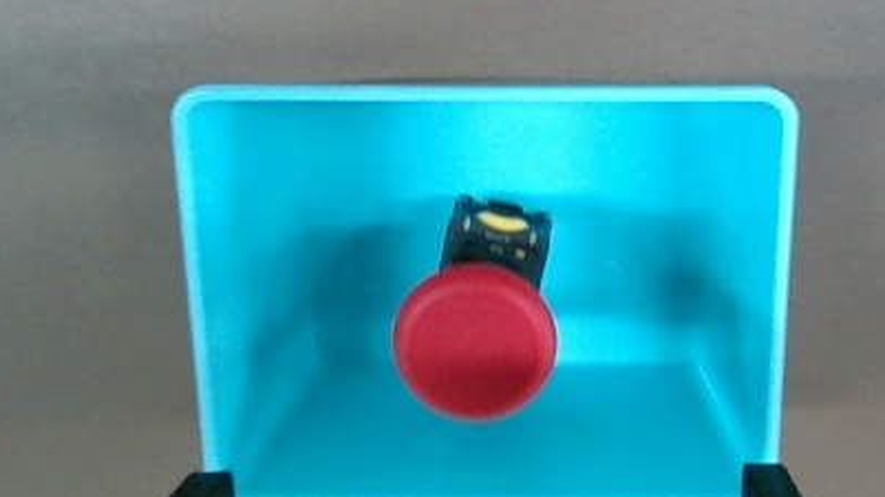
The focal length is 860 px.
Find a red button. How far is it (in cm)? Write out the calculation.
Position in the image: (475, 332)
Edge pixels: (396, 341), (555, 341)
Span in the image = 555 − 396 = 159 px
Real span ≈ 3.7 cm
Depth = focal length × real span / span in the image = 860 × 3.7 / 159 = 20.0 cm
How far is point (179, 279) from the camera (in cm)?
27.5
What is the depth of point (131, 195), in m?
0.269
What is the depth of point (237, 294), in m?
0.222
